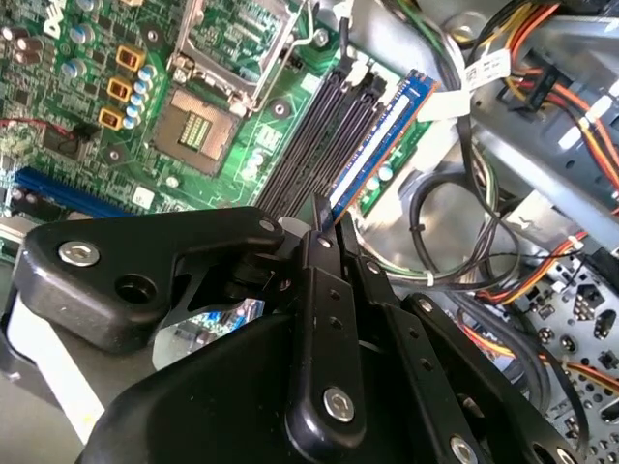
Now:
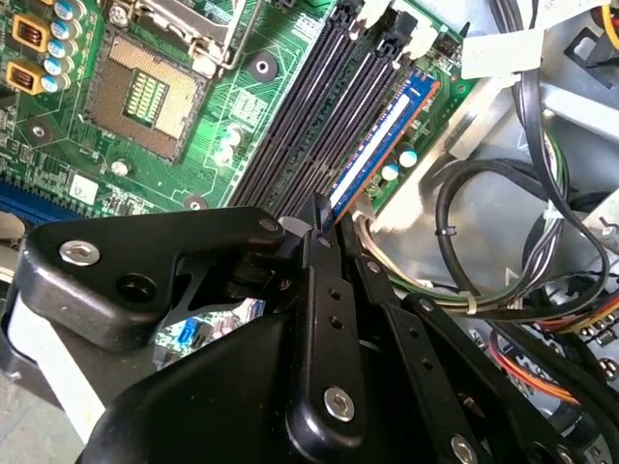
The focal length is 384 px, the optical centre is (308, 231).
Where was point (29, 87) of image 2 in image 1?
[113, 125]
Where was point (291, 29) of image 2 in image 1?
[300, 84]
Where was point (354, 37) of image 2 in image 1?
[344, 91]
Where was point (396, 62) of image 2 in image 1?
[374, 107]
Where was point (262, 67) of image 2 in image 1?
[279, 109]
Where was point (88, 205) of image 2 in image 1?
[145, 209]
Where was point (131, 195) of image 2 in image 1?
[178, 202]
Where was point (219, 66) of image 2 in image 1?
[248, 109]
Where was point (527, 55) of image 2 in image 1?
[460, 106]
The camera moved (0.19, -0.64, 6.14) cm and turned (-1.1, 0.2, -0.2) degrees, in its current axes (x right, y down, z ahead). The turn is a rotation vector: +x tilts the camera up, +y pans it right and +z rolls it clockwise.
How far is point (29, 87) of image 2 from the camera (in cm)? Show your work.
Match in image 1: (113, 125)
Lens distortion: small
Corrected for the turn = (113, 125) rotated by (1.1, -0.2, 0.2) degrees = (111, 116)
Parallax in x = 111 - 29 = 82 px
Pixels from centre = 111 - 308 = -197 px
Depth = (focal length * move right - pixels from centre * move ahead) / parallax = (384 * 0.19 - (-197) * 6.14) / 82 = (72.96 - (-1209.58)) / 82 = 1282.54 / 82 = 15.6 cm
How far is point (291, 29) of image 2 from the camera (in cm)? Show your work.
Match in image 1: (300, 84)
Lens distortion: small
Corrected for the turn = (300, 84) rotated by (1.1, -0.2, 0.2) degrees = (299, 75)
Parallax in y = 75 - 29 = 46 px
Pixels from centre = 75 - 231 = -156 px
Depth = (focal length * move down - pixels from centre * move ahead) / parallax = (384 * (-0.64) - (-156) * 6.14) / 46 = (-245.76 - (-957.84)) / 46 = 712.08 / 46 = 15.5 cm
